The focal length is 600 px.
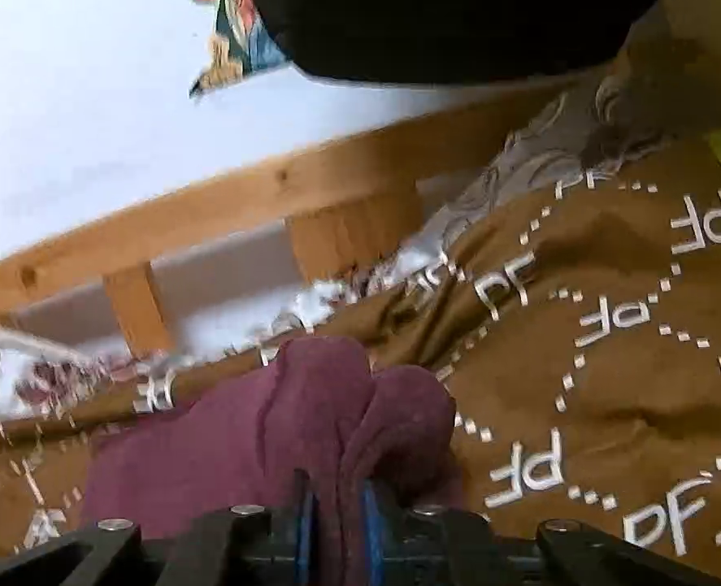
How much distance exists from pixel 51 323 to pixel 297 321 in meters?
0.30

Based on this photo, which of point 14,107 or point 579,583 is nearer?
point 579,583

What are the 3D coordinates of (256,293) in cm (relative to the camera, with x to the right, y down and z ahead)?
(-10.0, 0.0, 58.0)

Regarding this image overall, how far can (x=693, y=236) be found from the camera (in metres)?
0.23

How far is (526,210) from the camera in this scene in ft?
0.97

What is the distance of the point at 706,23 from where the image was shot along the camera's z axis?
404 millimetres

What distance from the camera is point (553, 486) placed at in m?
0.21

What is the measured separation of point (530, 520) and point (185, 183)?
49.4 centimetres

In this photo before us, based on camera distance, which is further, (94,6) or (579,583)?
(94,6)

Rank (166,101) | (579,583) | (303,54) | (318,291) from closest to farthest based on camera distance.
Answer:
(579,583)
(303,54)
(318,291)
(166,101)

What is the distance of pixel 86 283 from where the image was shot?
56.1 cm

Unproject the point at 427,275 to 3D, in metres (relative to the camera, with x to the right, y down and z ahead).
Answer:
(0.034, -0.009, 0.313)

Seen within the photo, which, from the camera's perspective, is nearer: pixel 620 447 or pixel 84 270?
pixel 620 447

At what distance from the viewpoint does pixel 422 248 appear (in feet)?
1.42

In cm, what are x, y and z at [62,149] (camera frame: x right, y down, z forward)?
(-31.7, -15.9, 58.7)

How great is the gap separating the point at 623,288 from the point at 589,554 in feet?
0.62

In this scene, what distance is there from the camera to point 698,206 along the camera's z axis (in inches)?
9.26

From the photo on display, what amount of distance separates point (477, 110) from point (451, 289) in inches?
10.21

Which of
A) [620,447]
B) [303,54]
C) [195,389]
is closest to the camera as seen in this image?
[620,447]

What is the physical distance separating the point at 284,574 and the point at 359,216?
17.84 inches

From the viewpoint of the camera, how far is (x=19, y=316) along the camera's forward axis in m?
0.58

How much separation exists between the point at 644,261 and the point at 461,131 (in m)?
0.29

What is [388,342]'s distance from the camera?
0.31m
